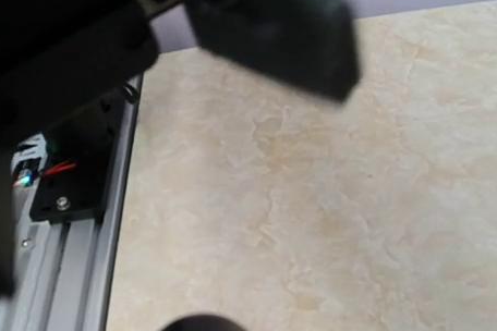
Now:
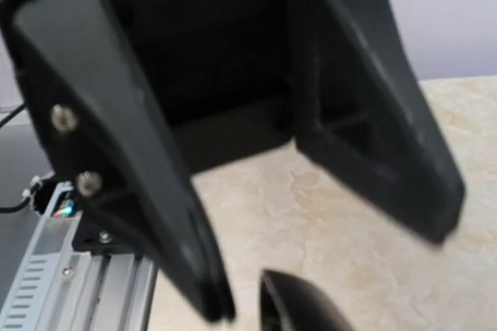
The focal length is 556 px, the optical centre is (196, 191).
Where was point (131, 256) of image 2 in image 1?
[91, 221]
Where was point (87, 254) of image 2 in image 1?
[46, 223]
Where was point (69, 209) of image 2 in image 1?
[27, 179]
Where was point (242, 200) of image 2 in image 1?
[203, 153]
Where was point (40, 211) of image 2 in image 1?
out of view
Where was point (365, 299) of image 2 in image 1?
[335, 246]
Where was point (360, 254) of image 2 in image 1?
[328, 199]
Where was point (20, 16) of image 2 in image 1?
moved
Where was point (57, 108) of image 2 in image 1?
moved
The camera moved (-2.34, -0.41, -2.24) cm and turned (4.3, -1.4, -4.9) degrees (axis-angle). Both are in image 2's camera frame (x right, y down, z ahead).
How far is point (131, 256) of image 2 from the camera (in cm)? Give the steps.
Match in image 1: (91, 221)
Lens distortion: small
With the camera's turn undone = (91, 221) rotated by (-4.3, 1.4, 4.9) degrees = (100, 254)
Shift in x = 100 − 131 = -31 px
Pixels from centre = 100 − 196 = -96 px
Depth = (focal length × move right − pixels from centre × move ahead) / shift = (556 × (-2.34) − (-96) × (-2.24)) / (-31) = (-1301.04 − 215.04) / (-31) = -1516.08 / (-31) = 48.9 cm
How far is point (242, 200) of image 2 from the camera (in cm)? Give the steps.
Match in image 1: (203, 153)
Lens distortion: small
With the camera's turn undone = (203, 153) rotated by (-4.3, 1.4, 4.9) degrees = (218, 196)
Shift in x = 218 − 242 = -24 px
Pixels from centre = 218 − 196 = 22 px
Depth = (focal length × move right − pixels from centre × move ahead) / shift = (556 × (-2.34) − 22 × (-2.24)) / (-24) = (-1301.04 − (-49.28)) / (-24) = -1251.76 / (-24) = 52.2 cm
